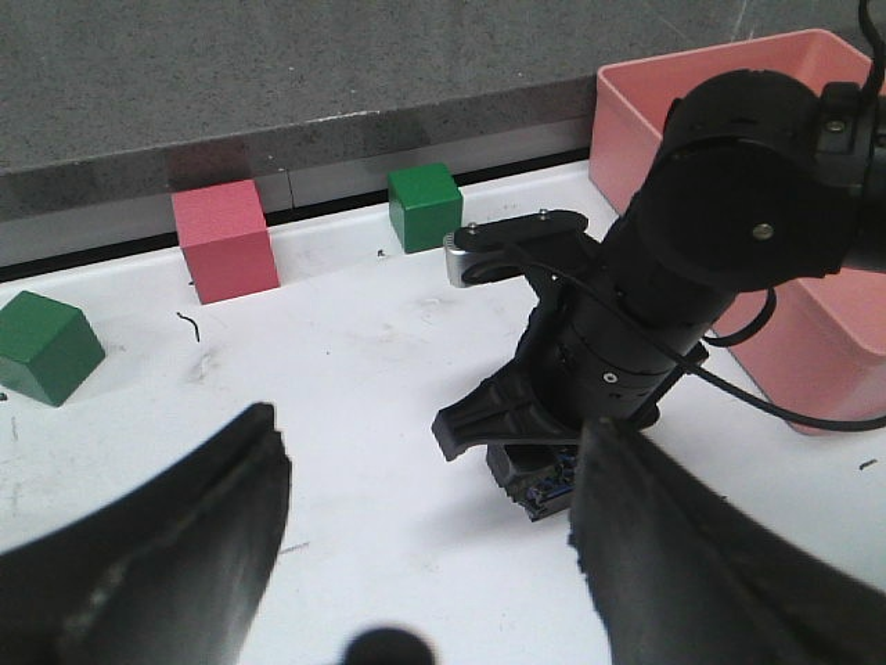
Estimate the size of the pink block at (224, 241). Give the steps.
Real size ~ 8.3 cm
Edge pixels: (212, 186), (237, 296)
Size in the image = sqrt((237 - 212)**2 + (296 - 186)**2) = 113 px
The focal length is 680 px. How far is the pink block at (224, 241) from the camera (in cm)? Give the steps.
Distance from the camera = focal length * real size / size in the image = 680 * 8.3 / 113 = 49.9 cm
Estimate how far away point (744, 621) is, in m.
0.068
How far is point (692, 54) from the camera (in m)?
0.575
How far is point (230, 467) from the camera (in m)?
0.086
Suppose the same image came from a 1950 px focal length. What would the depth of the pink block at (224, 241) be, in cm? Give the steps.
Distance from the camera = focal length * real size / size in the image = 1950 * 8.3 / 113 = 143.2 cm
